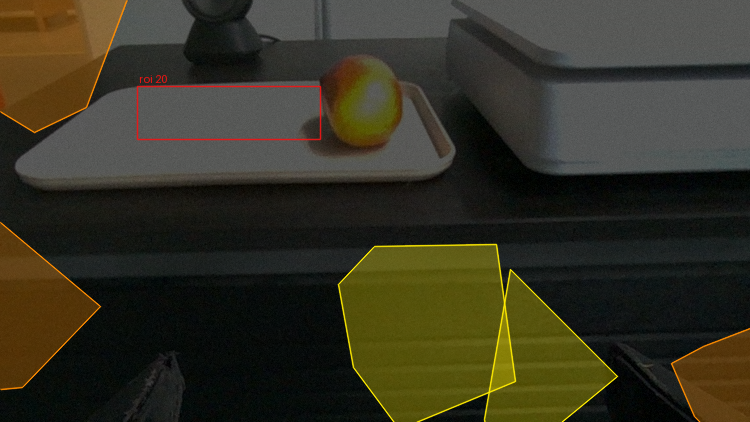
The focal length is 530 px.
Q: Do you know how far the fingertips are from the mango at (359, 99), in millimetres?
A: 302 mm
